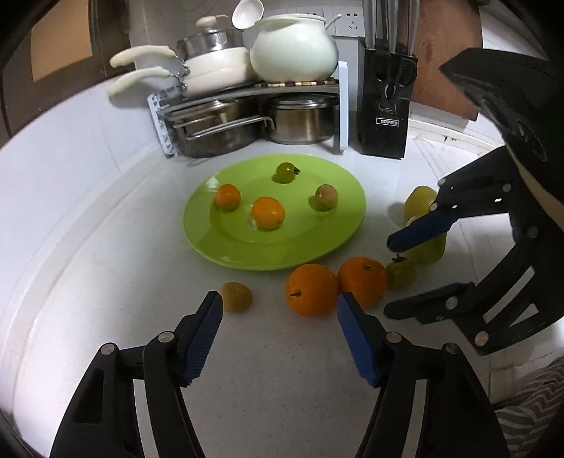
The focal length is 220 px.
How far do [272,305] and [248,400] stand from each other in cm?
8.1

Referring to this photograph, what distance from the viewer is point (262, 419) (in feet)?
0.36

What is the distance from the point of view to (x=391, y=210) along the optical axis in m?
0.24

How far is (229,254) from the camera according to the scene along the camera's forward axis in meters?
0.20

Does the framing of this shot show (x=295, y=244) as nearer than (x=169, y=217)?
Yes

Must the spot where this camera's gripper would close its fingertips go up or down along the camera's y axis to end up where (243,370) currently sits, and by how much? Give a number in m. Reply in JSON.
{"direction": "down", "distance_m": 0.063}

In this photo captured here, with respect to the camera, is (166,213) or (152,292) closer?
(152,292)

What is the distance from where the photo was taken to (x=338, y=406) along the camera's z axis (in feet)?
0.37

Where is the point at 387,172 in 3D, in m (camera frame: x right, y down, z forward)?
(0.175, -0.109, 0.309)

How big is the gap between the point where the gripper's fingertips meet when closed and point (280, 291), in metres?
0.06

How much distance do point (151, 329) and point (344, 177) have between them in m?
0.29

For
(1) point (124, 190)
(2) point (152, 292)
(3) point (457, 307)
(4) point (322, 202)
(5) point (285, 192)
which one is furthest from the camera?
(1) point (124, 190)

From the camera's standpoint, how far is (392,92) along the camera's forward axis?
0.845 feet

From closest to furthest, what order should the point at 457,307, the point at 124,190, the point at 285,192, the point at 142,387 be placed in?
the point at 457,307
the point at 142,387
the point at 285,192
the point at 124,190

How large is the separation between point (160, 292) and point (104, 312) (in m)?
0.08

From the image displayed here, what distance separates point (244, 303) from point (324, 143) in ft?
1.19

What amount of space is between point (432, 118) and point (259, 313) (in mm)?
598

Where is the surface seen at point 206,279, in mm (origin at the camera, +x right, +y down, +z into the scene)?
(-72, 40, 201)

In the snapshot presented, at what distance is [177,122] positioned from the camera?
0.35m

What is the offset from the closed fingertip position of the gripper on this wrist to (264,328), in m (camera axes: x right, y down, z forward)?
(-0.012, 0.037, 0.032)

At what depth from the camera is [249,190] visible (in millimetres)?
292

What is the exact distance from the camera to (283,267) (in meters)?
0.18

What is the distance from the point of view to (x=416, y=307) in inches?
4.06

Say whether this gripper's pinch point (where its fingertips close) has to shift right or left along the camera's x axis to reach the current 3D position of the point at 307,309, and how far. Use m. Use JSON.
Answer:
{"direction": "right", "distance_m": 0.020}

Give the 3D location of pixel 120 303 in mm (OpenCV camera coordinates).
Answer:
(-178, 72, 185)

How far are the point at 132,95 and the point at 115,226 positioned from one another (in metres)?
0.29
